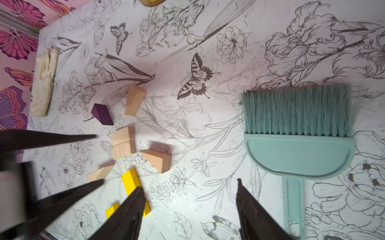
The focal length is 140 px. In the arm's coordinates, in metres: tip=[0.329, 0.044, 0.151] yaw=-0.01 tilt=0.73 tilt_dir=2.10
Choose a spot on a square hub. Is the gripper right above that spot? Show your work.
Square hub: pixel (122, 145)
Where the gripper would land: (226, 163)
Gap right in the image ≈ -0.225 m
Gap up in the image ≈ 0.022 m
Image right, in the arm's axes = (cos(yaw), sin(yaw)) = (cos(-0.01), sin(-0.01)) = (1.000, -0.010)
Image up, in the arm's axes = (-sin(yaw), cos(yaw)) = (0.010, 1.000)
Move = gap right × image right + gap up × image up = -0.225 × (1.000, -0.010) + 0.022 × (0.010, 1.000) = (-0.225, 0.024) m
Goal = tip + move = (0.329, 0.044) + (-0.225, 0.024) = (0.104, 0.068) m
Length of the move = √((-0.225)² + 0.024²) = 0.226 m
Lined up (within 0.02 m)? 0.226 ≥ 0.02, so no
